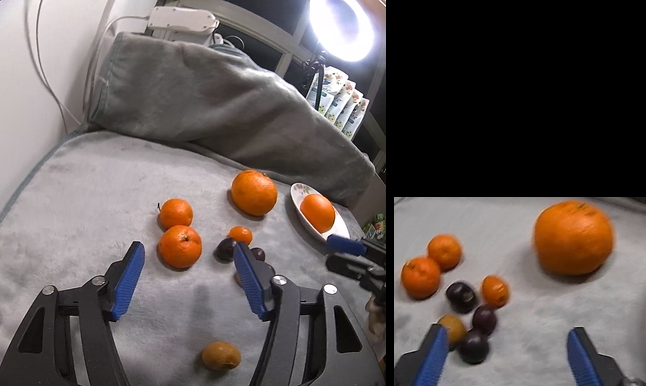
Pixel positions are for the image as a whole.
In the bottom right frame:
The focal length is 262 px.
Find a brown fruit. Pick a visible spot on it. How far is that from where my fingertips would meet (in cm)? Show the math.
Where the fingertips would meet: pixel (507, 336), depth ≈ 12.9 cm
Brown fruit: pixel (454, 328), depth ≈ 19.3 cm
Ahead = object depth - fingertip depth = 19.3 - 12.9 = 6.4 cm
Right of the fingertips ≈ -3.9 cm
Down from the fingertips ≈ 1.2 cm
Straight-line distance = sqrt(ahead^2 + right^2 + down^2) = sqrt(6.4^2 + (-3.9)^2 + 1.2^2) = 7.6 cm
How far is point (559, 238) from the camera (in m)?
0.21
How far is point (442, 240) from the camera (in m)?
0.26
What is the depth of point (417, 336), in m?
0.21
